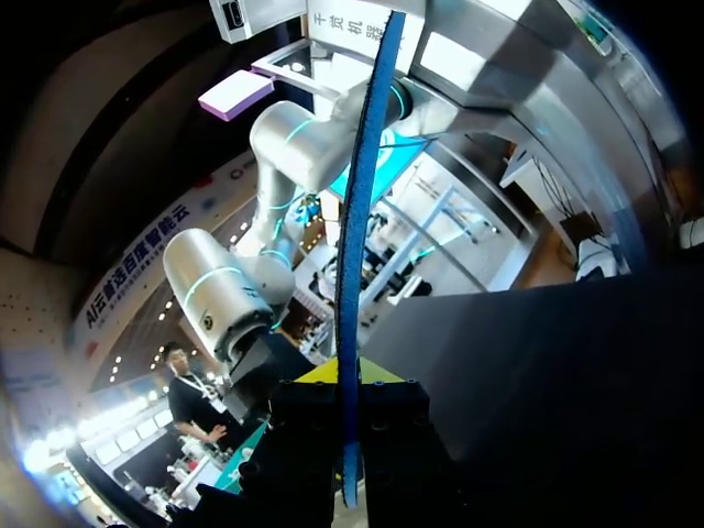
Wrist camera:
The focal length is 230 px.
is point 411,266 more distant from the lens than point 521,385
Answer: Yes.
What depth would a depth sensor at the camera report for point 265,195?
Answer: The camera is 1.6 ft from point 265,195.
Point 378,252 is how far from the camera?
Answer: It's about 11.0 ft away.
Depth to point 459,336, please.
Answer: It's roughly 1.4 ft from the lens.
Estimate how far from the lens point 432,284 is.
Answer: Roughly 10.4 ft.
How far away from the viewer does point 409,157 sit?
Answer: I'd say 4.9 ft.
